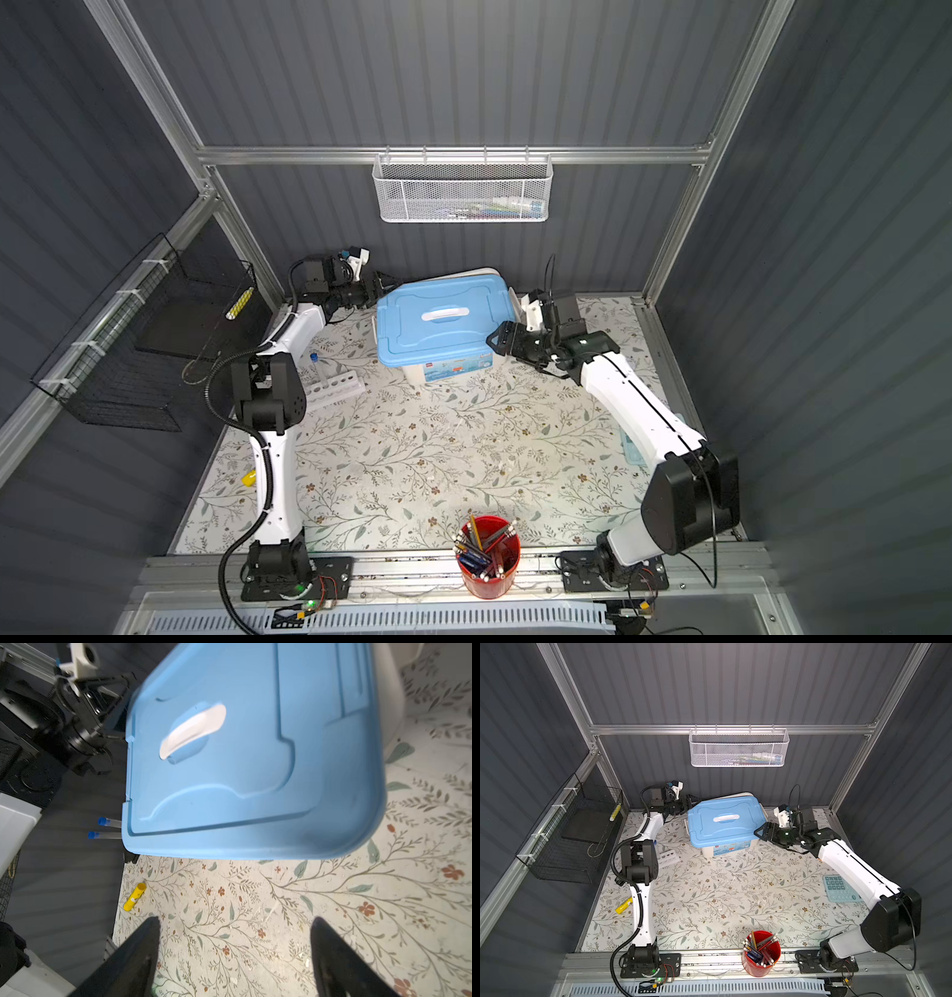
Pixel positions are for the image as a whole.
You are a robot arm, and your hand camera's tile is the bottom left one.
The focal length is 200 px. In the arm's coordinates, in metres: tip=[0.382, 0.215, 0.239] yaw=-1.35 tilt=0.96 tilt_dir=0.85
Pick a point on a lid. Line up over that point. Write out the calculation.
Lid: pixel (253, 762)
Spot straight below the gripper: (343, 889)
Offset right in the image ≈ -0.010 m
Offset up in the image ≈ 0.099 m
Image right, in the arm's axes = (cos(yaw), sin(yaw)) = (cos(-1.35), sin(-1.35)) = (0.219, -0.976)
Image up, in the arm's axes = (-sin(yaw), cos(yaw)) = (0.976, 0.219)
Move = offset right × image right + offset up × image up = -0.010 × (0.219, -0.976) + 0.099 × (0.976, 0.219) = (0.094, 0.031) m
New position = tip + move = (0.382, 0.215) + (0.094, 0.031) = (0.476, 0.246) m
Length of the move = √(0.094² + 0.031²) = 0.099 m
Lined up already (within 0.02 m)? 0.099 ≥ 0.02, so no
